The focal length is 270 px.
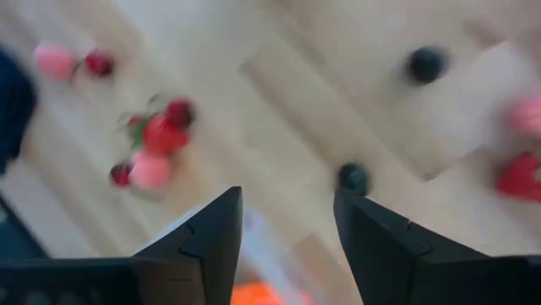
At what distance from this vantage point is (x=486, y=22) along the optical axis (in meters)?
0.164

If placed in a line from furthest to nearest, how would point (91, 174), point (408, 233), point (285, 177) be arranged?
1. point (91, 174)
2. point (285, 177)
3. point (408, 233)

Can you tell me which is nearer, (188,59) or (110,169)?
(188,59)

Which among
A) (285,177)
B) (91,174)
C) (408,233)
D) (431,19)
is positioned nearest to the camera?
(408,233)

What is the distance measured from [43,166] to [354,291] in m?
0.343

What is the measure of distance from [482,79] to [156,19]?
25.4cm

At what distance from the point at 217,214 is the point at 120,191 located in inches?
9.36

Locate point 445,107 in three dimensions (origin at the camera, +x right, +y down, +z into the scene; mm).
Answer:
(115, -30, 178)

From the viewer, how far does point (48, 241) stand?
313 millimetres

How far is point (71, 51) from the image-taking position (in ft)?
0.886

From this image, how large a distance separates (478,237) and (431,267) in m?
0.175

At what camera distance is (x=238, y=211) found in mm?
89

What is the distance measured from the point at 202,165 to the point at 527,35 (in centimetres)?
24.3

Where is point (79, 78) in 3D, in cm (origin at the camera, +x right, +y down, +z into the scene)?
(-19.3, -7.6, 27.3)

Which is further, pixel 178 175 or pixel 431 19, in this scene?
pixel 178 175

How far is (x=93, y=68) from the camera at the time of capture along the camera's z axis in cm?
24.9

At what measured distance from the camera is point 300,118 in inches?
8.42

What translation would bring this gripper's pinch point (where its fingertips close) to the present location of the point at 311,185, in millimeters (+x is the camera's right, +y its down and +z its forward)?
(22, 7, 109)

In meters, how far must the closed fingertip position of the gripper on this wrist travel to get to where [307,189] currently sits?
0.113

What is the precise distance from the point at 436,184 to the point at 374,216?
13.9 cm

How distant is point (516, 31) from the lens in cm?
16.1

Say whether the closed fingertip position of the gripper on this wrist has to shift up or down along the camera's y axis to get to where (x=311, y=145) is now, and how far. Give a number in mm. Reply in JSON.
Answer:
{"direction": "up", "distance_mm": 25}

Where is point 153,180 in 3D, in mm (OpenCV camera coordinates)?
(-98, 23, 229)

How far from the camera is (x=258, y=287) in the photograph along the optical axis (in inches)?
9.49

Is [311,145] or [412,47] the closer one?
[412,47]

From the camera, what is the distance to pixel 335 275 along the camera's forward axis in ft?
0.740

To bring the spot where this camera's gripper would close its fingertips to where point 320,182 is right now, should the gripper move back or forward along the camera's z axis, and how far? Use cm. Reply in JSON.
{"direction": "forward", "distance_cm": 10.6}
